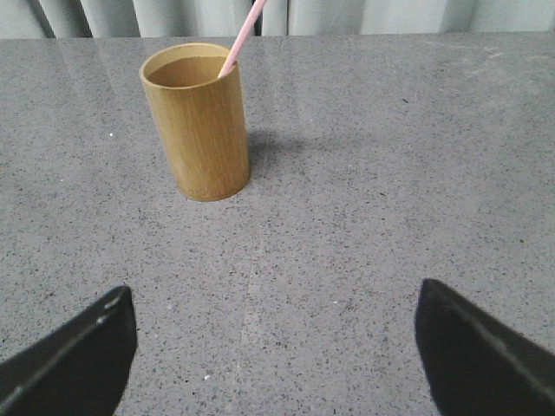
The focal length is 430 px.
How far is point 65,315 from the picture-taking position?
0.34 meters

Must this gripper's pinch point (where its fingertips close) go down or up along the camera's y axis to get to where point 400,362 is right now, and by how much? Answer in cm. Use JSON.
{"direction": "down", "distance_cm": 8.5}

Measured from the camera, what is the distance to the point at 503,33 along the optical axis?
2.148 ft

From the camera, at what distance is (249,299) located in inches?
13.69

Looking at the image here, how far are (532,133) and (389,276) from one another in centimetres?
26.7

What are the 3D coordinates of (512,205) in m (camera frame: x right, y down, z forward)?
(0.225, 0.007, 0.407)

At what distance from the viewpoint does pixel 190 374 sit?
1.007ft

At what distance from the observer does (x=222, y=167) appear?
0.40m

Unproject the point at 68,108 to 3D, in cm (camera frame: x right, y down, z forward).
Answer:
(-27.0, -11.7, 56.3)

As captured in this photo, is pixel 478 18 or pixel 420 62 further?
pixel 478 18

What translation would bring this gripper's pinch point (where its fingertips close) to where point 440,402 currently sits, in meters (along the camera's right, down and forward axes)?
(0.037, 0.017, -0.014)

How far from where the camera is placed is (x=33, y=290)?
36.4 cm

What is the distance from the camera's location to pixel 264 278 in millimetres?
361

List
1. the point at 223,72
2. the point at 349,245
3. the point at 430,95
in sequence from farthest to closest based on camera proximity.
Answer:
the point at 430,95 > the point at 349,245 > the point at 223,72

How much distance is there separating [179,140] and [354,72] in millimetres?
321

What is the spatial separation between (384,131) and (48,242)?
1.221 ft

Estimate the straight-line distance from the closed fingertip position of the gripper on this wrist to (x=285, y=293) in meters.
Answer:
0.24

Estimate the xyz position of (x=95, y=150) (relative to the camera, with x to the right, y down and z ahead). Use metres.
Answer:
(-0.207, -0.055, 0.497)

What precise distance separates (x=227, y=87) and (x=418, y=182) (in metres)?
0.22

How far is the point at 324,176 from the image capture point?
17.65 inches

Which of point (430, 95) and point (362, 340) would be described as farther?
point (430, 95)

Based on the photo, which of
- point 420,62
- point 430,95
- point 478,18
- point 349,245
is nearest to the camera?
point 349,245

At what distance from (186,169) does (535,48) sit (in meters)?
0.54

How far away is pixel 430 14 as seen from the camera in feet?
2.15

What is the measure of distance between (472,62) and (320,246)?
1.291 ft

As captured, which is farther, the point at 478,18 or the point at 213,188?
the point at 478,18

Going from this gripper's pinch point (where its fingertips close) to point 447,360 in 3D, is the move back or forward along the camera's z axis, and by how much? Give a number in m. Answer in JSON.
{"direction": "back", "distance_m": 0.018}
